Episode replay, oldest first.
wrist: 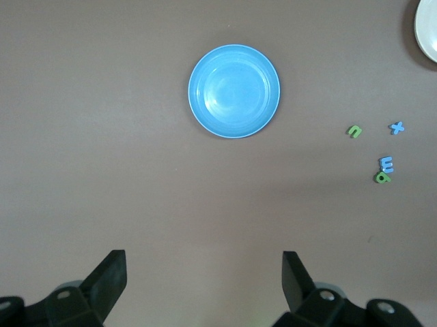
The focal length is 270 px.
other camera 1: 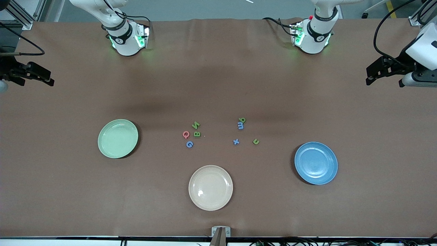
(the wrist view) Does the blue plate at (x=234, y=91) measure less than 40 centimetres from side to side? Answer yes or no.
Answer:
Yes
